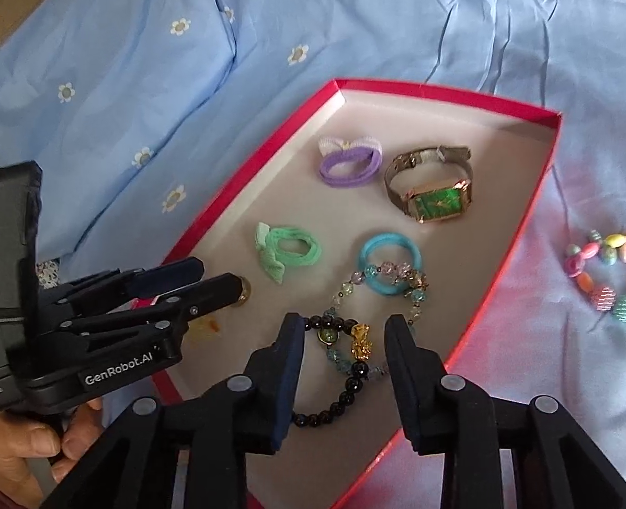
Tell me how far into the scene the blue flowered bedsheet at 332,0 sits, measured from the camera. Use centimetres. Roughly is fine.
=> 39
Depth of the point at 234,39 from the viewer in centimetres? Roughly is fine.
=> 59
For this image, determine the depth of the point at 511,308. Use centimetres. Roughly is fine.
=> 13
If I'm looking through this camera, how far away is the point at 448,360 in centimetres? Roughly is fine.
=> 12
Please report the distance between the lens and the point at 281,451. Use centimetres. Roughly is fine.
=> 15
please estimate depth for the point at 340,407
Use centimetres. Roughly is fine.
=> 14
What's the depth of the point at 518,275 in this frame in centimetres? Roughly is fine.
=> 14
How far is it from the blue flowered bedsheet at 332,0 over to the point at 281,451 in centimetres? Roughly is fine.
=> 56
